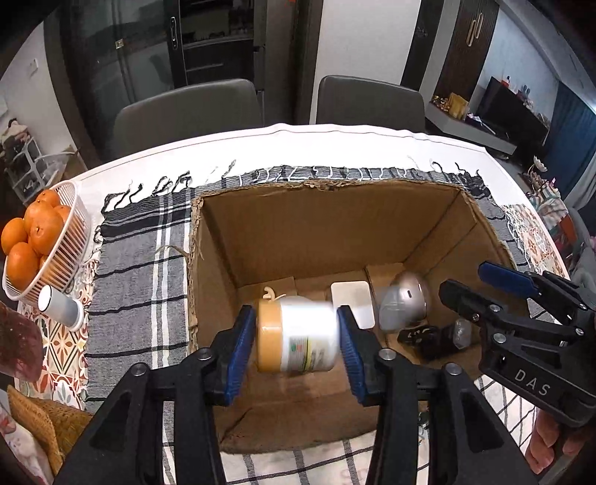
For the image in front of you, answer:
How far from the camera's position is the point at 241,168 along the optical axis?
1.239ft

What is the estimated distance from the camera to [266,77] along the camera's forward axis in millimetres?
1134

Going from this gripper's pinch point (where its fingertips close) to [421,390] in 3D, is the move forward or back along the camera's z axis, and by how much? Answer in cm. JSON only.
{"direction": "back", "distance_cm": 6.9}

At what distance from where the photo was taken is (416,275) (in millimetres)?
247

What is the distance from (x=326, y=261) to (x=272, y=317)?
14.9 centimetres

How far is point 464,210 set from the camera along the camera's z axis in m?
0.171

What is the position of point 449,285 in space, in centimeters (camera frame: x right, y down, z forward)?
(9.8, 2.0, 12.2)

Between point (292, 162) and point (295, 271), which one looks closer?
point (295, 271)

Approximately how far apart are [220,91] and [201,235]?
456mm

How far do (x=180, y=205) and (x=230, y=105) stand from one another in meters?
0.274

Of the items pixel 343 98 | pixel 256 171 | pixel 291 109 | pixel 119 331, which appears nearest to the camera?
pixel 119 331

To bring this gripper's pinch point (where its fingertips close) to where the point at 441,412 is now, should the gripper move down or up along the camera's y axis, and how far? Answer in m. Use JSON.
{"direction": "down", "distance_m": 0.018}

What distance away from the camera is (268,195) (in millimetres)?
147

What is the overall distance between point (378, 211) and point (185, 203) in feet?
0.941

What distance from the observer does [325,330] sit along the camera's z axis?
99 mm

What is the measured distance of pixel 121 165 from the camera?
0.387 meters

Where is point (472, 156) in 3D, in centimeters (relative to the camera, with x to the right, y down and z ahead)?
(57.5, -31.6, 52.8)

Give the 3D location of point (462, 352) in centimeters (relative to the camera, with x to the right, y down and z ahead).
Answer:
(16.5, 9.7, 16.5)

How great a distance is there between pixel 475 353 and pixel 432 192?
15.3 cm

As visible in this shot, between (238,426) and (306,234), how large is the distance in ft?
0.516

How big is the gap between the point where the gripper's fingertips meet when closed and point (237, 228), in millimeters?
79

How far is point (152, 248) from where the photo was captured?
11.09 inches

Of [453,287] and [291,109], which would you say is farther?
[291,109]

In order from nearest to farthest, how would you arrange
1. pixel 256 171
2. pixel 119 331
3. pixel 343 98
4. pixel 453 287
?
pixel 453 287
pixel 119 331
pixel 256 171
pixel 343 98

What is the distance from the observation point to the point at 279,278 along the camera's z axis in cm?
25.5

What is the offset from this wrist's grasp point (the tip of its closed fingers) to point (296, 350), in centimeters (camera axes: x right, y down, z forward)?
(0.1, 0.8, -3.6)

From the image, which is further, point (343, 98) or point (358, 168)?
point (343, 98)
